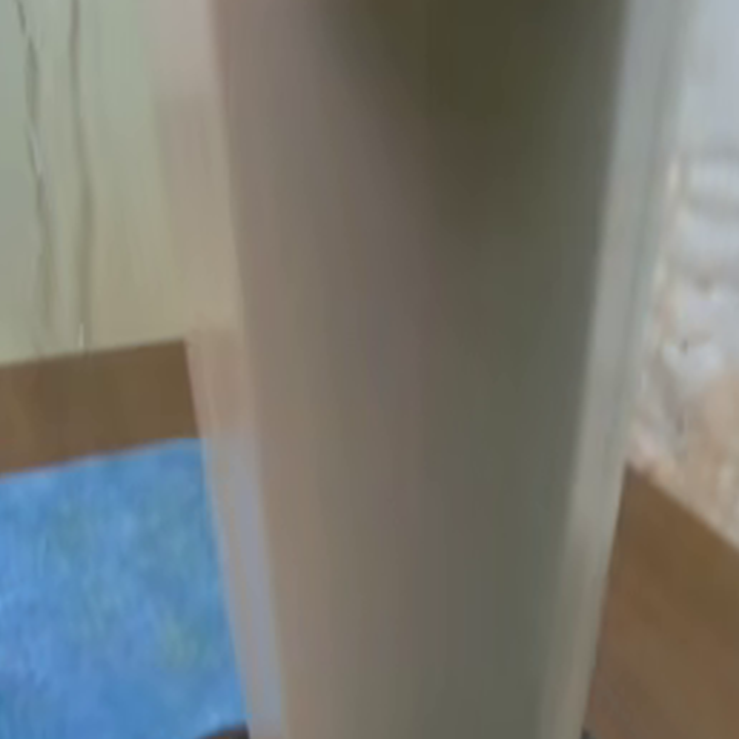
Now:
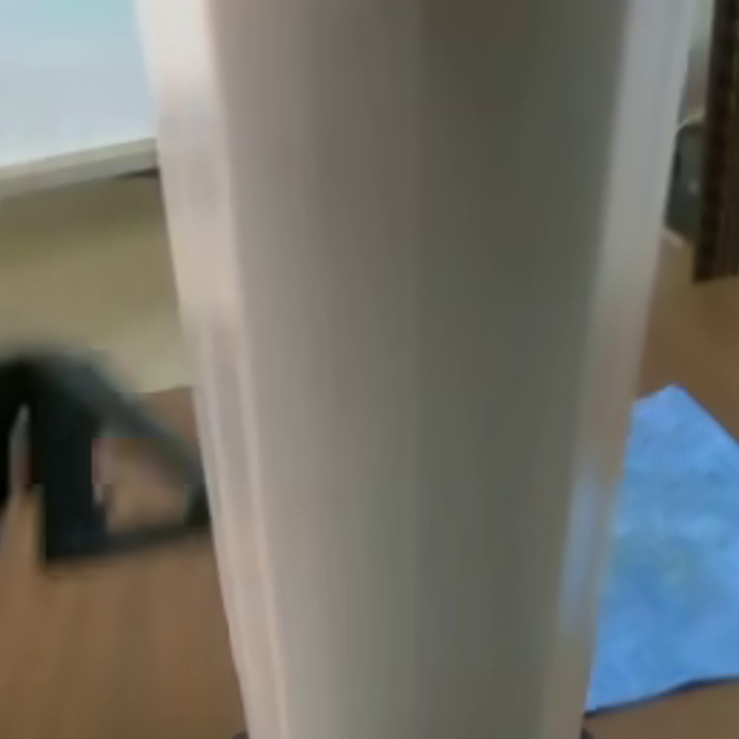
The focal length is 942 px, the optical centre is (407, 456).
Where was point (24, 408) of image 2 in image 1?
moved
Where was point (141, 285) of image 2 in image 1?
out of view
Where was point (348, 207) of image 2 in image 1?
moved
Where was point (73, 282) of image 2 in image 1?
out of view
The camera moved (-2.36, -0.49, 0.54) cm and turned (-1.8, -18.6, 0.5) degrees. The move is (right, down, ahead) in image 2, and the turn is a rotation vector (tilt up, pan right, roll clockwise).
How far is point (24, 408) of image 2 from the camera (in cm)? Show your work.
Same point in image 1: it moved, so can't triangulate
Depth by eye ≈ 27.5 cm
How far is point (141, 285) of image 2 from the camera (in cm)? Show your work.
Same point in image 1: out of view, so can't triangulate
Depth by eye ≈ 144.8 cm
